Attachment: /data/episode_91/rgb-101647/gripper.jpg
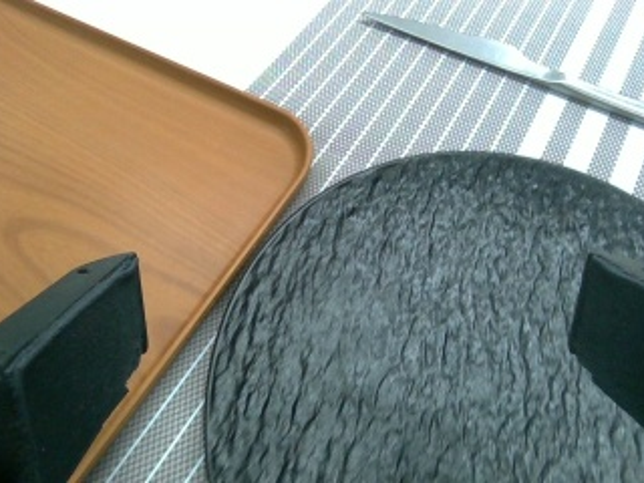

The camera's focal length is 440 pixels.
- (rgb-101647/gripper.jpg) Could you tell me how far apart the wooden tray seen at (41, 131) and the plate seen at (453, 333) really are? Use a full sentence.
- A string stretched from the wooden tray seen at (41, 131) to the plate seen at (453, 333) would measure 24.2 centimetres.
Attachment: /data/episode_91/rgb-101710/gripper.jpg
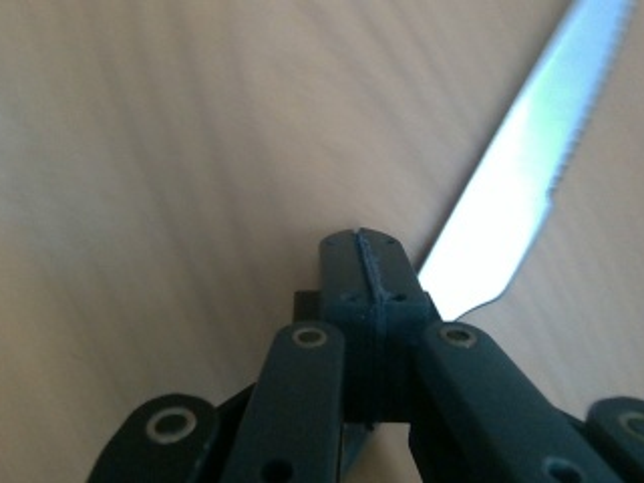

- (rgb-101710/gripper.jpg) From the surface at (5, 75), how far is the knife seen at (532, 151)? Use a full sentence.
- The vector from the surface at (5, 75) to the knife seen at (532, 151) has a length of 13.9 centimetres.
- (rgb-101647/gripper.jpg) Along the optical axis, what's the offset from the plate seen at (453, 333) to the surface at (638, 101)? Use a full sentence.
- Subtracting the depth of the plate seen at (453, 333) from that of the surface at (638, 101) gives 5.8 centimetres.
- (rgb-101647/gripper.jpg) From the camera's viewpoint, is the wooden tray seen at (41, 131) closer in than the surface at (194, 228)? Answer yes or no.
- no
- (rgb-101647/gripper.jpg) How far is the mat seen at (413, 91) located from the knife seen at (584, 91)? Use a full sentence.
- The distance of the mat seen at (413, 91) from the knife seen at (584, 91) is about 9.3 centimetres.
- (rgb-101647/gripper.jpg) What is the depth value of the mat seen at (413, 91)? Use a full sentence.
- The camera is separated from the mat seen at (413, 91) by 25.1 centimetres.
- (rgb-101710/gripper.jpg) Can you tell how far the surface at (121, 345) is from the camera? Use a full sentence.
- Relative to the camera, the surface at (121, 345) sits at a depth of 11.5 centimetres.
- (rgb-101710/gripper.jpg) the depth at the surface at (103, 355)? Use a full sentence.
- The camera is separated from the surface at (103, 355) by 11.6 centimetres.
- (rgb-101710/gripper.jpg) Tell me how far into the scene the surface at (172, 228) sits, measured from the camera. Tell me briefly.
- The surface at (172, 228) is at a depth of 11.4 centimetres.
